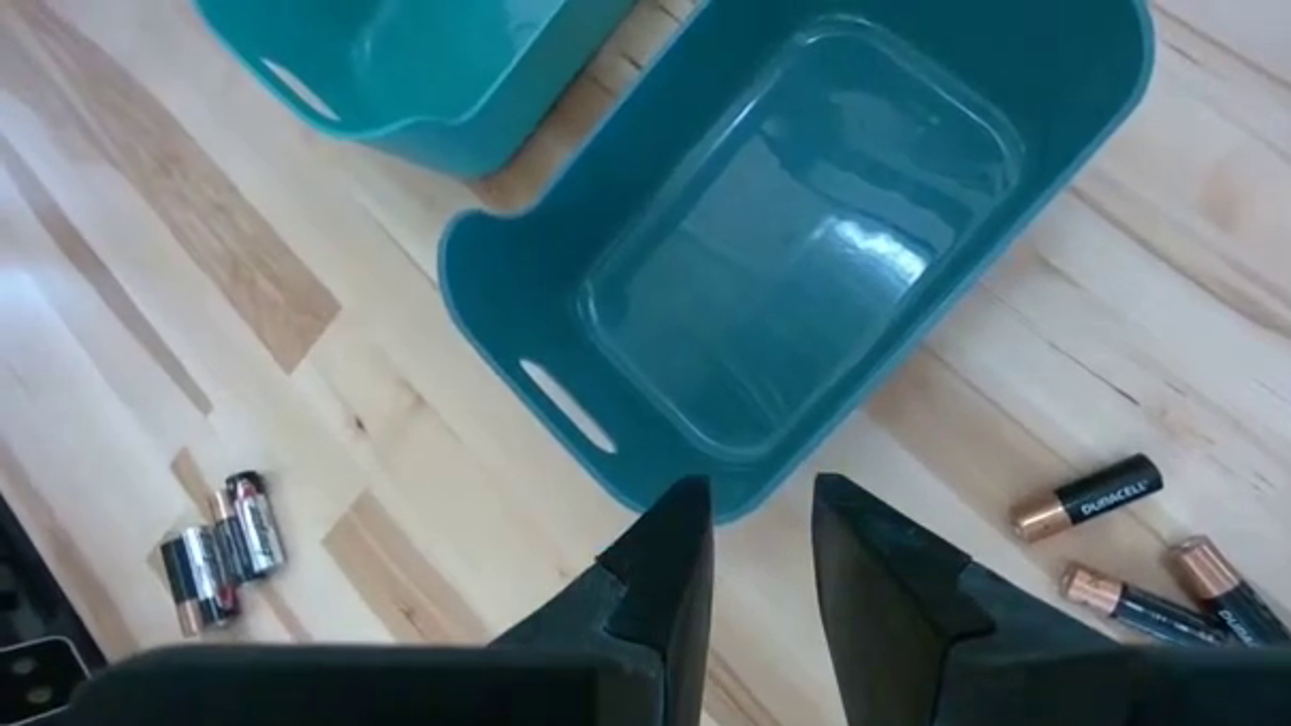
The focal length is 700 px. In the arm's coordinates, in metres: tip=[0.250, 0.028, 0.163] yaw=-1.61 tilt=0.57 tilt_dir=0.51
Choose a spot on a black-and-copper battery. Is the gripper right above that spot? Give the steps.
Black-and-copper battery: at (1217, 586)
Going straight down, the gripper lands at: (856, 488)
Offset right in the image ≈ 0.115 m
Offset up in the image ≈ -0.031 m
Image right, in the arm's axes = (cos(yaw), sin(yaw)) = (cos(-1.61), sin(-1.61)) = (-0.039, -0.999)
Image up, in the arm's axes = (-sin(yaw), cos(yaw)) = (0.999, -0.039)
Move = offset right × image right + offset up × image up = 0.115 × (-0.039, -0.999) + (-0.031) × (0.999, -0.039) = (-0.035, -0.114) m
New position = tip + move = (0.250, 0.028) + (-0.035, -0.114) = (0.215, -0.086) m
Length of the move = √((-0.035)² + (-0.114)²) = 0.119 m
Lined up (within 0.02 m)? 0.119 ≥ 0.02, so no
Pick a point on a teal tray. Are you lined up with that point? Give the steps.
Teal tray: at (841, 141)
Going straight down, the gripper lands at: (856, 488)
Offset right in the image ≈ -0.001 m
Offset up in the image ≈ 0.138 m
Image right, in the arm's axes = (cos(yaw), sin(yaw)) = (cos(-1.61), sin(-1.61)) = (-0.039, -0.999)
Image up, in the arm's axes = (-sin(yaw), cos(yaw)) = (0.999, -0.039)
Move = offset right × image right + offset up × image up = -0.001 × (-0.039, -0.999) + 0.138 × (0.999, -0.039) = (0.138, -0.004) m
New position = tip + move = (0.250, 0.028) + (0.138, -0.004) = (0.388, 0.024) m
Length of the move = √(0.138² + (-0.004)²) = 0.138 m
Lined up (within 0.02 m)? 0.138 ≥ 0.02, so no
